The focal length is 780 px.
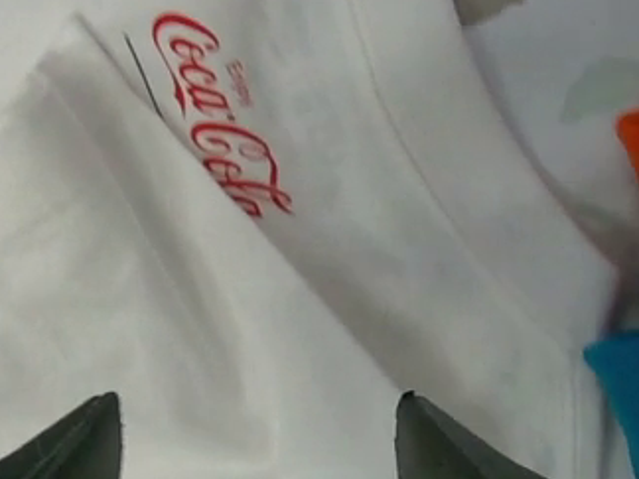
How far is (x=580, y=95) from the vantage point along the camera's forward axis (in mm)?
194

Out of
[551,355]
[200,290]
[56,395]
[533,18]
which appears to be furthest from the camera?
[56,395]

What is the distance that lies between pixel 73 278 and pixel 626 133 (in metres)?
0.170

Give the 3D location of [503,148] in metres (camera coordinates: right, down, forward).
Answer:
(0.046, -0.022, 0.202)

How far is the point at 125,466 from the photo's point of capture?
27.3cm

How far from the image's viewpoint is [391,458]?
0.786 feet

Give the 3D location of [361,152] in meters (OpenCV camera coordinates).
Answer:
(0.011, -0.023, 0.213)

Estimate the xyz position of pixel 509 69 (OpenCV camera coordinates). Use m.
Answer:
(0.046, -0.041, 0.197)

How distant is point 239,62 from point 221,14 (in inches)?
0.51

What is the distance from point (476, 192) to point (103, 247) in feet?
0.385

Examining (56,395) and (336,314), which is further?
(56,395)

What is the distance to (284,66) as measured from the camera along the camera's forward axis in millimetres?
212

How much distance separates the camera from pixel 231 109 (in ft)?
0.721

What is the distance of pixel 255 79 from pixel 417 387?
0.327 feet

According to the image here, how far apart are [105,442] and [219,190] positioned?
11.2 centimetres

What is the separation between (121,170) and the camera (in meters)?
0.236

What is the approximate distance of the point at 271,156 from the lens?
0.221 m

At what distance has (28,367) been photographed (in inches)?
10.70

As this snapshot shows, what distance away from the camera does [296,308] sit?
0.233m

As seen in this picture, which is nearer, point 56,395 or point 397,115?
point 397,115

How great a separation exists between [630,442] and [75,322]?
6.89 inches

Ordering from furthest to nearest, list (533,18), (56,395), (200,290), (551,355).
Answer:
1. (56,395)
2. (200,290)
3. (551,355)
4. (533,18)

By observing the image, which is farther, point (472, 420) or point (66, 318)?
point (66, 318)
